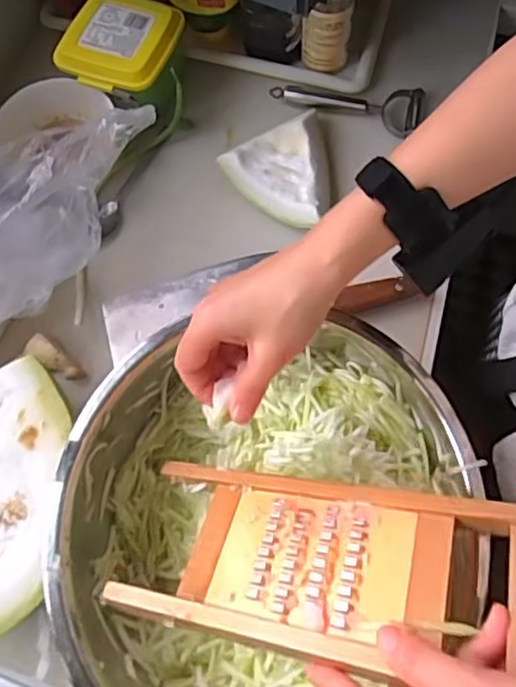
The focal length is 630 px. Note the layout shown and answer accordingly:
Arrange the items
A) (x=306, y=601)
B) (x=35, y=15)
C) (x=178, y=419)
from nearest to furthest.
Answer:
(x=306, y=601) → (x=178, y=419) → (x=35, y=15)

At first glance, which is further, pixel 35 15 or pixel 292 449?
pixel 35 15

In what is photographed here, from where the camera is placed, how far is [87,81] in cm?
60.7

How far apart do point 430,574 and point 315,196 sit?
0.347 metres

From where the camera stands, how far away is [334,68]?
2.236ft

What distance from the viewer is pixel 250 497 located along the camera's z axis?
0.472m

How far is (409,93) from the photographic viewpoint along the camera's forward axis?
66.6 centimetres

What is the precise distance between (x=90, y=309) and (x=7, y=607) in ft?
0.850

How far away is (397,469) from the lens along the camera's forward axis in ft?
1.692

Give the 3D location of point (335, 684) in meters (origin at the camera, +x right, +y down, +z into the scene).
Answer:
(0.042, 0.168, 0.389)

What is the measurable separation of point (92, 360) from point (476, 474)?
0.370 m

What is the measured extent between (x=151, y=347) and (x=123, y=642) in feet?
0.647

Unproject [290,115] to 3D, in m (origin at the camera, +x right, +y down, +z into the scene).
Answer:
(0.037, -0.265, 0.682)

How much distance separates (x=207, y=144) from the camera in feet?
2.223

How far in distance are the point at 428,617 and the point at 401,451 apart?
0.151 m

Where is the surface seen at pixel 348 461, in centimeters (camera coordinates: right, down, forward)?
(6.6, 7.6, 49.0)

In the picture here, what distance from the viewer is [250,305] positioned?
1.273 feet

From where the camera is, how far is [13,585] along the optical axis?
490 millimetres

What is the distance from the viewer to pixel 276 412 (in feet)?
1.758

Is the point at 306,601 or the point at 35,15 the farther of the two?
the point at 35,15

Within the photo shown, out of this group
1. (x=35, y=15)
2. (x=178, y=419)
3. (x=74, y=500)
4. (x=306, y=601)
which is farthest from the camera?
(x=35, y=15)

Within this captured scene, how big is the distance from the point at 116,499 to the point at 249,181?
1.009 feet
